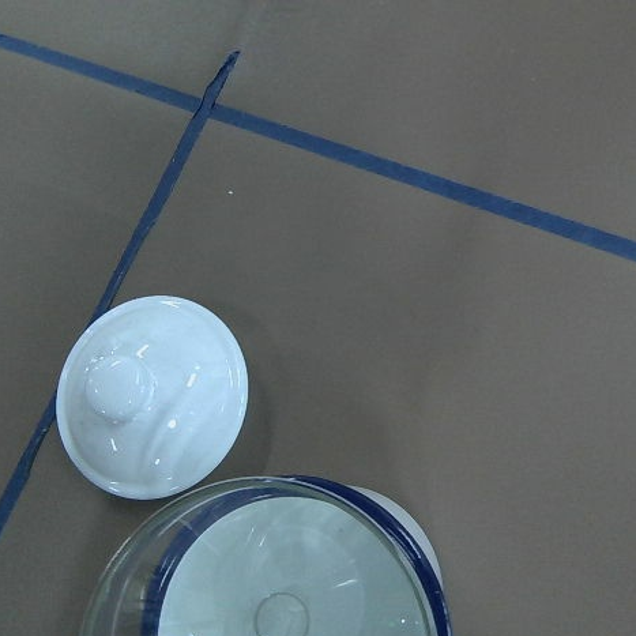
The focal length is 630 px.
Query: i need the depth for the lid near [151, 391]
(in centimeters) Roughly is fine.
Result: 31
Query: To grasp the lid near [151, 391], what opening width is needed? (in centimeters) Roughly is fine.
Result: 10
